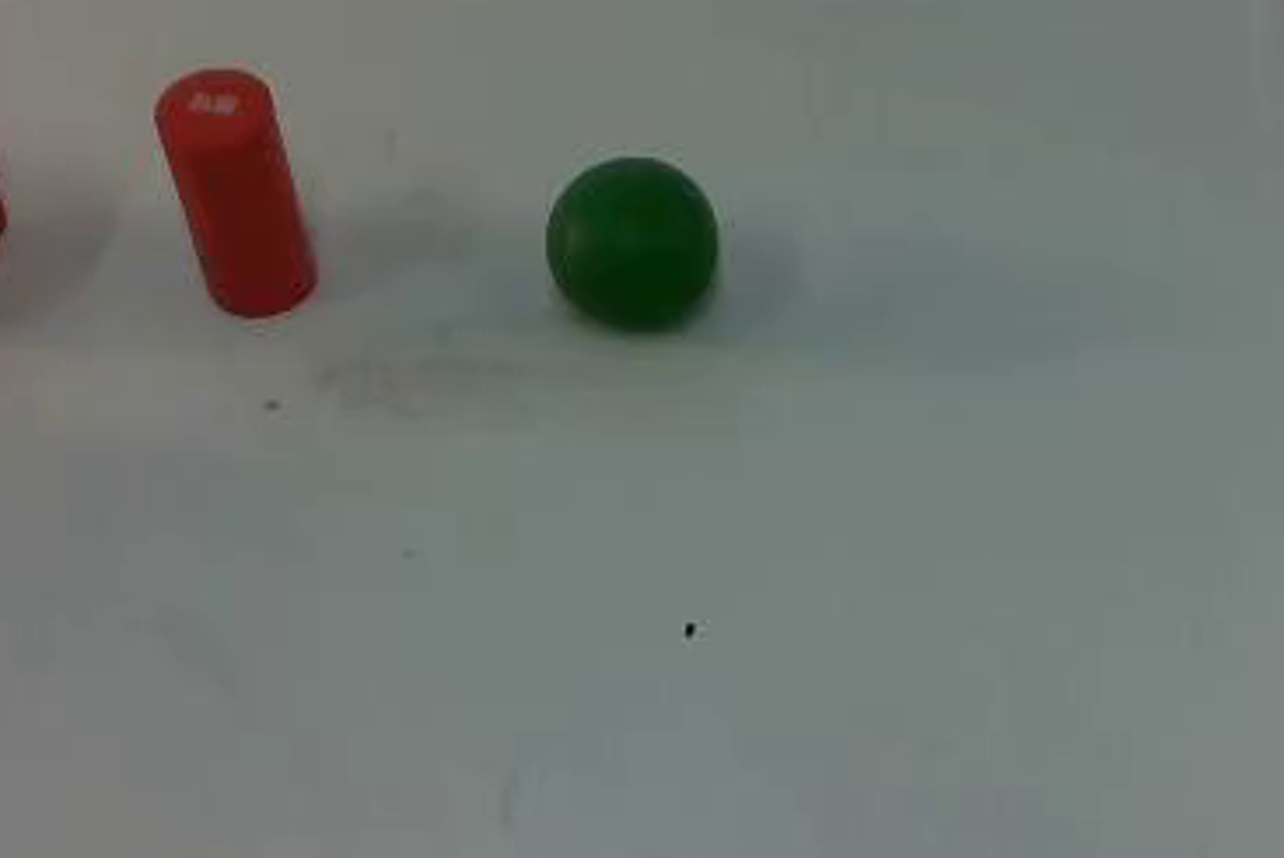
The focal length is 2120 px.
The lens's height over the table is 385 millimeters.
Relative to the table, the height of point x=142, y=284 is 0 millimeters.
